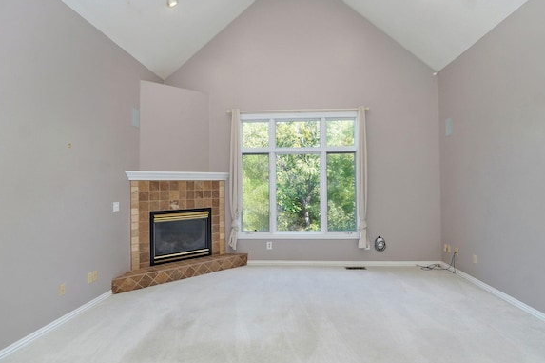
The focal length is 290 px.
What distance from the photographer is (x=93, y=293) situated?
329 centimetres

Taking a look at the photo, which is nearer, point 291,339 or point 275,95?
point 291,339

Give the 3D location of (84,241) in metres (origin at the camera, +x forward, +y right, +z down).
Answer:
(3.16, -1.99, 0.63)

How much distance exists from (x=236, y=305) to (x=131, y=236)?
182cm

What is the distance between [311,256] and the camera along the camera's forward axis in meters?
4.72

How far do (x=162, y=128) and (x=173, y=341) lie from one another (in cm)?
292

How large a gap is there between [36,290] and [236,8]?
4.40 metres

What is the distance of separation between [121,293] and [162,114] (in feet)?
8.04

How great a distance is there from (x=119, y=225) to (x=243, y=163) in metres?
2.02

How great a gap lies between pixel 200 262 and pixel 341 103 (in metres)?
3.28

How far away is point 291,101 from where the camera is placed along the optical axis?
4.72m

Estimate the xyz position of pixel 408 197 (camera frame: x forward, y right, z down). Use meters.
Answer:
(4.59, 2.15, 0.25)

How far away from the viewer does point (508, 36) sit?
3.08 metres

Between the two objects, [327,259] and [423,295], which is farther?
[327,259]

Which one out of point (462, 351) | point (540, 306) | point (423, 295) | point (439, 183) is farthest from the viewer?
point (439, 183)

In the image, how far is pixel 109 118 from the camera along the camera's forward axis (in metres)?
3.57

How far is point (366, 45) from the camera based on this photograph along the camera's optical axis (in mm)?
4624

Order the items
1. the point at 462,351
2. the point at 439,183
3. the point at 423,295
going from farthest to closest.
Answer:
the point at 439,183, the point at 423,295, the point at 462,351

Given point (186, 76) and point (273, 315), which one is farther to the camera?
point (186, 76)

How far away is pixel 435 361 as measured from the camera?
2099 millimetres

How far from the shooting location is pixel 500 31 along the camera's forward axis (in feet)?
10.5

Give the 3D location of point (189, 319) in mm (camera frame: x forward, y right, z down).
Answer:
(2818, -781, 1303)

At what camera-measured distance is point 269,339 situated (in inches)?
95.6
